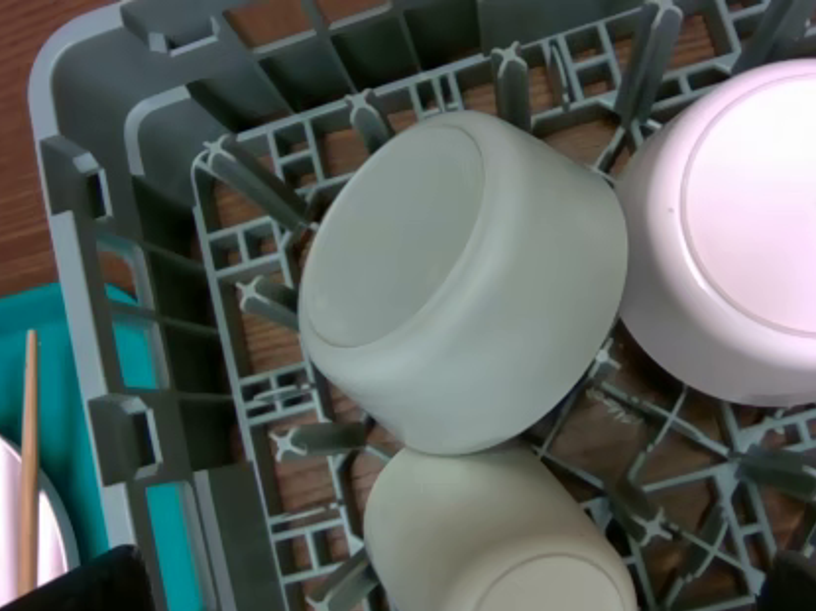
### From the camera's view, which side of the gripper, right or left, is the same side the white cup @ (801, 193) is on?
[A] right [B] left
A

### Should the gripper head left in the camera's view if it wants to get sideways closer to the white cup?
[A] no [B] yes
A

